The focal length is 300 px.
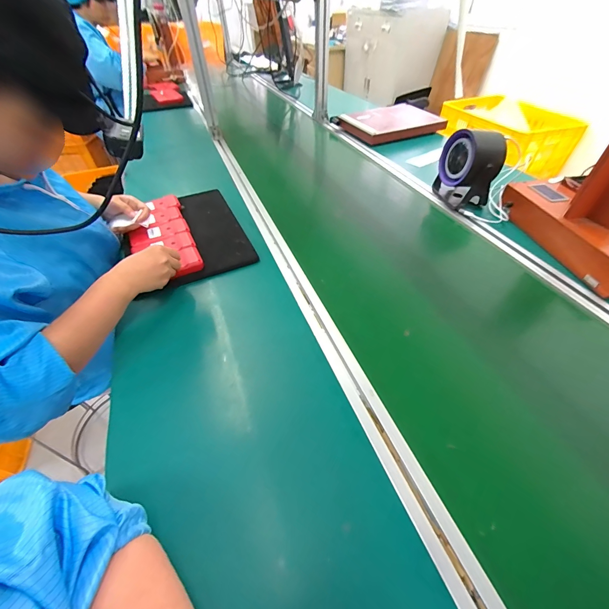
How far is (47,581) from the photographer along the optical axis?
19.1 centimetres

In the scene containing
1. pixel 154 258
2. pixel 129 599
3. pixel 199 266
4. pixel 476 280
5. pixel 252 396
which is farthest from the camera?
pixel 476 280

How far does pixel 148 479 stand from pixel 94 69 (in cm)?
235.9

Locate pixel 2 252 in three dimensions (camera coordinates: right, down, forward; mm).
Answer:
(-407, -69, 399)

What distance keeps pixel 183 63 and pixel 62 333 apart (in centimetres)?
243.0

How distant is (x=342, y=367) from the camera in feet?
1.45

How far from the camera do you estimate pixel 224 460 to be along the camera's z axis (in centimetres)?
38.0

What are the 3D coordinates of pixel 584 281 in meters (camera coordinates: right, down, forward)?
(0.522, -0.042, 0.554)

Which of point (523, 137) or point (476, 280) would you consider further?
point (523, 137)

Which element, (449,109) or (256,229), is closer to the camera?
(256,229)

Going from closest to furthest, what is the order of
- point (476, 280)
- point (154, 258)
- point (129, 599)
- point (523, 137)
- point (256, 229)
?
point (129, 599)
point (154, 258)
point (256, 229)
point (476, 280)
point (523, 137)

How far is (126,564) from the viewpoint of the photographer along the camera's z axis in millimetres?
243

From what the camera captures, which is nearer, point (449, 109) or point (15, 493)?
point (15, 493)

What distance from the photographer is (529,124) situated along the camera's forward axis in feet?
6.78

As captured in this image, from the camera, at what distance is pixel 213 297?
1.835 feet

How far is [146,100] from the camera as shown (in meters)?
1.64

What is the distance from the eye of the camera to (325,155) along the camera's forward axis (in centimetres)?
142.3

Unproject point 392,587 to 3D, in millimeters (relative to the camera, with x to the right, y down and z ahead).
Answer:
(86, 276, 289)

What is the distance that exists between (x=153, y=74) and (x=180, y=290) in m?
2.34

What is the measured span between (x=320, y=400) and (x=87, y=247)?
1.632 feet

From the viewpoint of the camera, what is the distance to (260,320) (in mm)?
521

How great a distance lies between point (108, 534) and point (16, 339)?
0.934ft

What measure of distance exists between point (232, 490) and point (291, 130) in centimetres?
208.1
